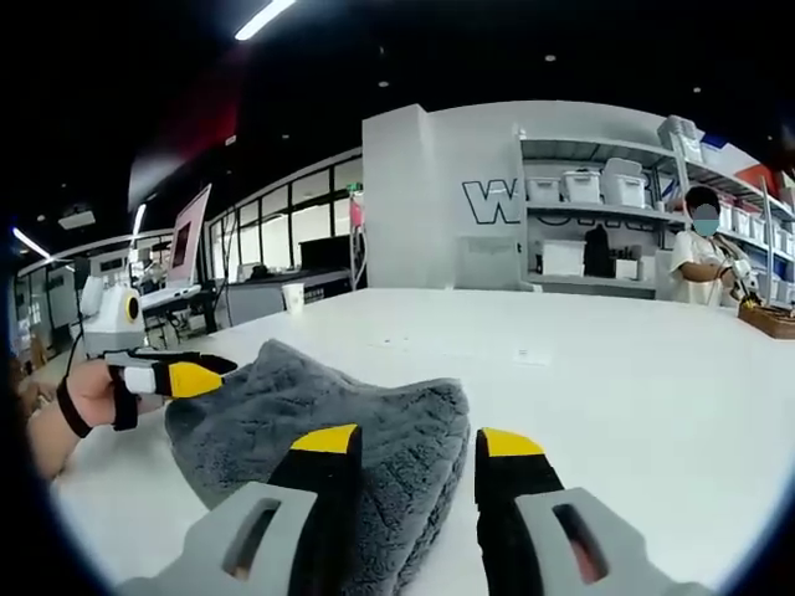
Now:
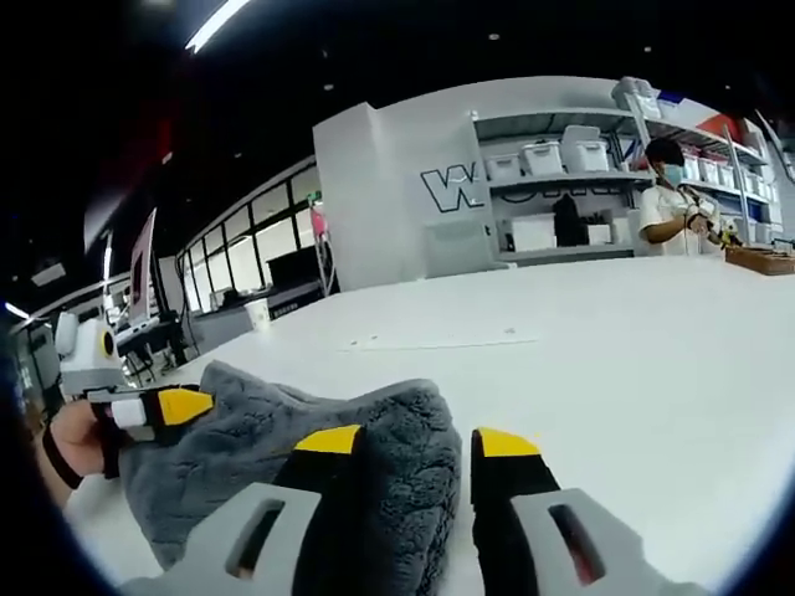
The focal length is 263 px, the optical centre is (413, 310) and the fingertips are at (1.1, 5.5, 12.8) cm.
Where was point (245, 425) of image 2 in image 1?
[306, 397]
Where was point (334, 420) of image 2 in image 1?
[381, 401]
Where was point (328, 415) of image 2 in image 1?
[376, 397]
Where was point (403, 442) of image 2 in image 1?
[436, 419]
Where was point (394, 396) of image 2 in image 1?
[431, 387]
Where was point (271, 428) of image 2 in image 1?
[327, 403]
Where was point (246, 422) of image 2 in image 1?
[307, 395]
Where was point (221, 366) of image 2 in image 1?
[280, 345]
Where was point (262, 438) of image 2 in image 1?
[320, 410]
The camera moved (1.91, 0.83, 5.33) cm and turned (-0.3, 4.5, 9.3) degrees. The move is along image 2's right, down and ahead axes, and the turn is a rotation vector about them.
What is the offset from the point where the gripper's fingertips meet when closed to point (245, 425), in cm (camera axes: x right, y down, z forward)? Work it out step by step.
Match in image 1: (306, 397)
Lens distortion: too large to triangulate
Depth by eye ≈ 13.8 cm
Right of the camera ≈ -11.3 cm
Down from the camera ≈ 7.7 cm
Offset = (right, down, depth) − fingertips = (-11.3, 7.7, 13.8) − (1.1, 5.5, 12.8) = (-12.4, 2.2, 1.0) cm
Between the fingers? no
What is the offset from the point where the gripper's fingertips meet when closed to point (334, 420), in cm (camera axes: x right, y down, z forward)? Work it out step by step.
Match in image 1: (381, 401)
Lens distortion: too large to triangulate
Depth by eye ≈ 14.5 cm
Right of the camera ≈ -4.8 cm
Down from the camera ≈ 6.7 cm
Offset = (right, down, depth) − fingertips = (-4.8, 6.7, 14.5) − (1.1, 5.5, 12.8) = (-5.9, 1.2, 1.7) cm
Between the fingers? no
